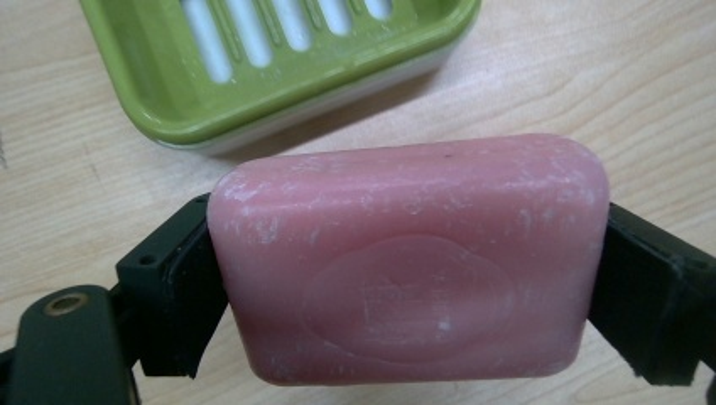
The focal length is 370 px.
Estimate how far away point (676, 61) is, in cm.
16.0
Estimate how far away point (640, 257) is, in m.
0.069
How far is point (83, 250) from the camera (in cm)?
15.7
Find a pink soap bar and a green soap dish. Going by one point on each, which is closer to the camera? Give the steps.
Pink soap bar: pixel (409, 253), depth ≈ 7.0 cm
Green soap dish: pixel (227, 68), depth ≈ 15.1 cm
Comparison: 7.0 < 15.1
Answer: pink soap bar
